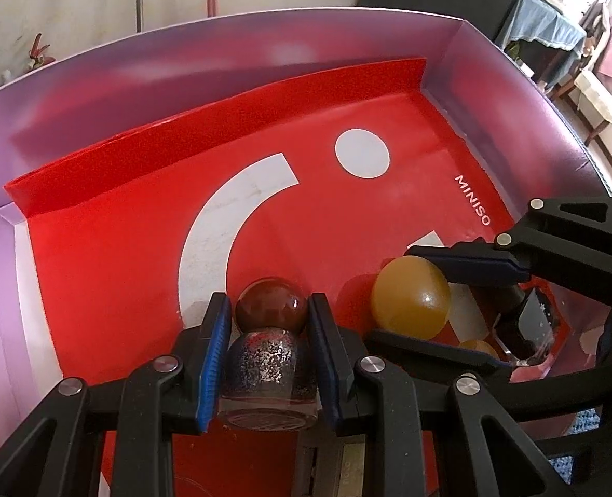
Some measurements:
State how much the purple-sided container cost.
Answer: Can't tell from the photo
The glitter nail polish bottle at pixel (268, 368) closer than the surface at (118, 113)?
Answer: Yes
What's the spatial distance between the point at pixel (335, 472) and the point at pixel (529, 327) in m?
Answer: 0.115m
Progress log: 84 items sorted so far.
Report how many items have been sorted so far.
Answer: 84 items
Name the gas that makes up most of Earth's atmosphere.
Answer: Nitrogen
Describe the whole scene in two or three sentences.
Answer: Black gripper fingers reach into a purple-sided container with a red and white MINISO-printed sheet in it. Between the front fingers is a small glittery item with a dark red round top, and a mustard-yellow ball-shaped item sits by another pair of fingers on the right. Part of a room with a blue cloth is visible in the top right corner.
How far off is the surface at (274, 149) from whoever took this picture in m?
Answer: 0.159m
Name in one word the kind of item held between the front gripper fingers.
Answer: Bottle
